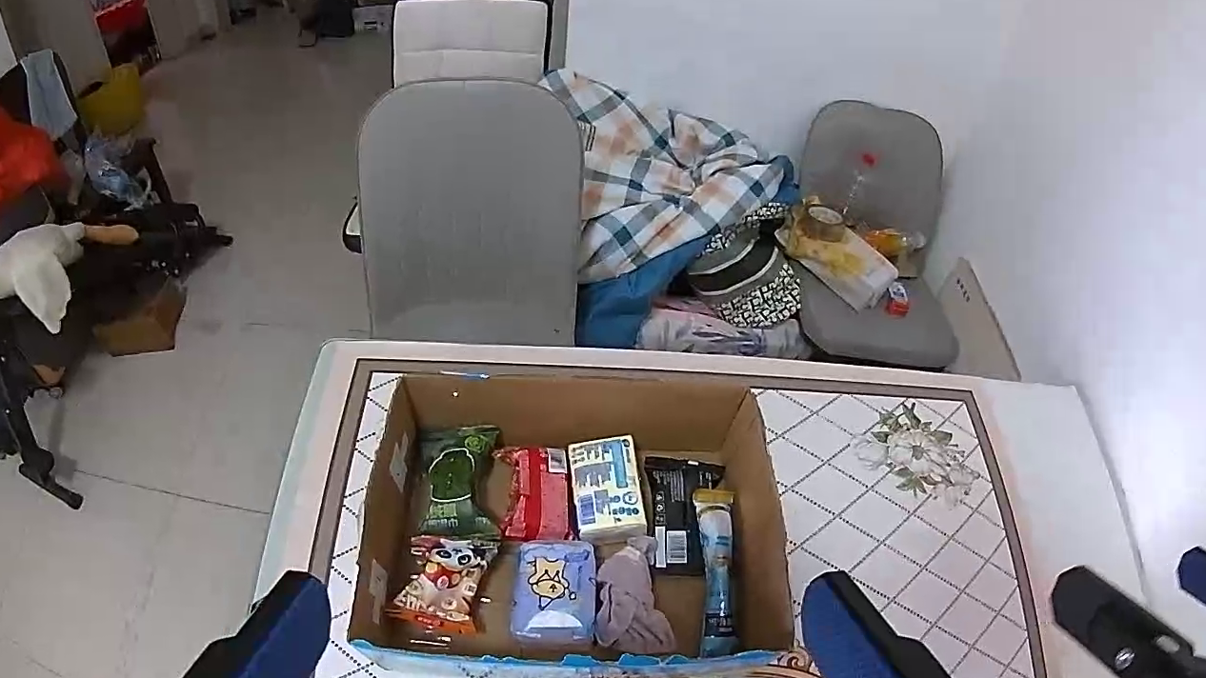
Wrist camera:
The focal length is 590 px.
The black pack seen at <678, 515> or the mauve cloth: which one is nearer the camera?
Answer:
The mauve cloth.
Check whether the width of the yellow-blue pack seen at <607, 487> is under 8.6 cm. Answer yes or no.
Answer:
Yes.
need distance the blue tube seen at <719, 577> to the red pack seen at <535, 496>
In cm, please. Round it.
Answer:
Approx. 18 cm.
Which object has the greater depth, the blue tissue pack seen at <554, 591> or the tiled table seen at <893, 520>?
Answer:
The tiled table.
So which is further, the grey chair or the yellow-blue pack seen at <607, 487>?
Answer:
The grey chair.
